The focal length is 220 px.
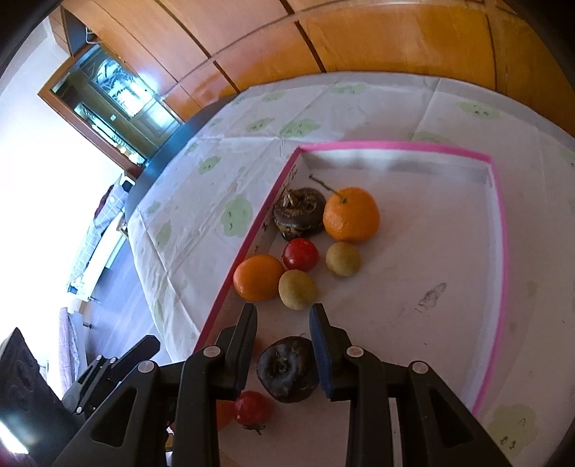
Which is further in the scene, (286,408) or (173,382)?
(286,408)

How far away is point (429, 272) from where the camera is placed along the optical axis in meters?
0.123

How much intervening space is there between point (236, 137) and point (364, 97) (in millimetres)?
234

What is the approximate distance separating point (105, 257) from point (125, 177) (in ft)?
2.909

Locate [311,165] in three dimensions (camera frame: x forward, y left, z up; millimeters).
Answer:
(212, -29, 87)

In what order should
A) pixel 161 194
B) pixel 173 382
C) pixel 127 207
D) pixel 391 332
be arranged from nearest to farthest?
pixel 173 382
pixel 391 332
pixel 161 194
pixel 127 207

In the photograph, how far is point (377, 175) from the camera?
0.575ft

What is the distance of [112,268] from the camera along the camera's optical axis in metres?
1.892

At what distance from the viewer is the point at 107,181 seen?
179.8cm

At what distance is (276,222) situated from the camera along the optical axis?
17.9 cm

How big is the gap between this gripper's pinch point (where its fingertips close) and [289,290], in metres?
0.018

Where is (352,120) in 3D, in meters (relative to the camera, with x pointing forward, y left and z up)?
(0.231, -0.086, 0.162)

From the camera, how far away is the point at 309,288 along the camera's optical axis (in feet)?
0.468

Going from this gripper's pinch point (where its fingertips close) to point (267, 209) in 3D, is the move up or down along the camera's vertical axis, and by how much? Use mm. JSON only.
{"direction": "up", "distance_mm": 72}

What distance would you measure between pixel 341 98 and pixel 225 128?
0.270 metres

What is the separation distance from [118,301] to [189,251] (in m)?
1.870

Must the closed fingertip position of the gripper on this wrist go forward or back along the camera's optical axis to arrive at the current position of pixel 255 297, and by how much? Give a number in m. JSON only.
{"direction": "forward", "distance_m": 0.030}

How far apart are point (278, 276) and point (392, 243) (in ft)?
0.282

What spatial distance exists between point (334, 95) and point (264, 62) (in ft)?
1.046

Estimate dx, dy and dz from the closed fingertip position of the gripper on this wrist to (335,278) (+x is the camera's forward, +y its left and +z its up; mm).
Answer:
(25, -36, 17)

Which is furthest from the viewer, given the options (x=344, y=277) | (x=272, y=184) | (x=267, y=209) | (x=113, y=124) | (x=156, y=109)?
(x=156, y=109)

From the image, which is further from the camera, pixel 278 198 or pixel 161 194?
pixel 161 194

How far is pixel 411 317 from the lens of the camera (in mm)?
117

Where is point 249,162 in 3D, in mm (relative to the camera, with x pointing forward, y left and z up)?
(292, 48, 125)

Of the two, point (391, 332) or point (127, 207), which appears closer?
point (391, 332)

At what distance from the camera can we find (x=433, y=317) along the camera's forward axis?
110mm

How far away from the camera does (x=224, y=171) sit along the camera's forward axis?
0.317 m
